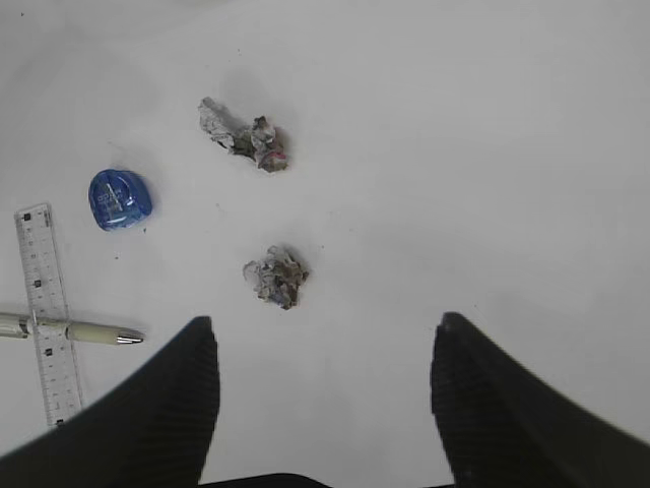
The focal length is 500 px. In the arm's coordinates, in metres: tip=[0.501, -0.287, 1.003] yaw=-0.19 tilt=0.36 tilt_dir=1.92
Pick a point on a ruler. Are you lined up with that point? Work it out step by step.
Ruler: at (44, 282)
Spot straight below the gripper: (377, 224)
Gap right in the picture ≈ -0.243 m
Gap up in the picture ≈ -0.047 m
Picture right, in the arm's axes = (cos(yaw), sin(yaw)) = (cos(-0.19), sin(-0.19)) = (0.982, -0.189)
Picture up, in the arm's axes = (-sin(yaw), cos(yaw)) = (0.189, 0.982)
Move = gap right × picture right + gap up × picture up = -0.243 × (0.982, -0.189) + (-0.047) × (0.189, 0.982) = (-0.248, 0.000) m
Target = tip + move = (0.501, -0.287) + (-0.248, 0.000) = (0.253, -0.287) m
Distance to move = √((-0.248)² + 0.000²) = 0.248 m
Lined up (within 0.02 m)? 0.248 ≥ 0.02, so no
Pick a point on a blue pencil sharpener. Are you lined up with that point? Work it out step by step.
Blue pencil sharpener: at (118, 195)
Spot straight below the gripper: (377, 224)
Gap right in the picture ≈ -0.175 m
Gap up in the picture ≈ 0.018 m
Picture right, in the arm's axes = (cos(yaw), sin(yaw)) = (cos(-0.19), sin(-0.19)) = (0.982, -0.189)
Picture up, in the arm's axes = (-sin(yaw), cos(yaw)) = (0.189, 0.982)
Move = gap right × picture right + gap up × picture up = -0.175 × (0.982, -0.189) + 0.018 × (0.189, 0.982) = (-0.168, 0.051) m
Target = tip + move = (0.501, -0.287) + (-0.168, 0.051) = (0.333, -0.236) m
Distance to move = √((-0.168)² + 0.051²) = 0.176 m
Lined up (within 0.02 m)? 0.176 ≥ 0.02, so no
